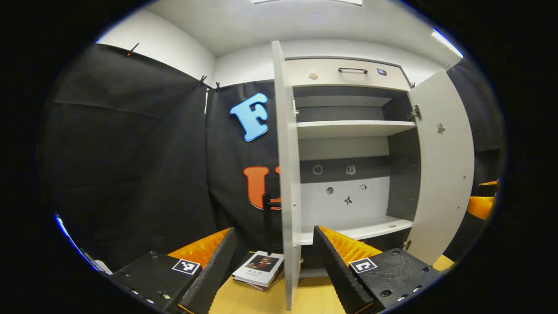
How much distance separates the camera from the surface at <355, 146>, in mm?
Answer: 609 millimetres
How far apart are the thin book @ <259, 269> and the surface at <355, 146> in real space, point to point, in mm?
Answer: 719 millimetres
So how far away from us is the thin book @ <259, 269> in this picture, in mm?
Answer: 473 millimetres
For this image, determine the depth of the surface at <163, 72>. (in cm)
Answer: 54.2 centimetres
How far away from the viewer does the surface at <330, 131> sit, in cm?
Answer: 46.5 centimetres
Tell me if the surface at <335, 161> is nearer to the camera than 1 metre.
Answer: Yes
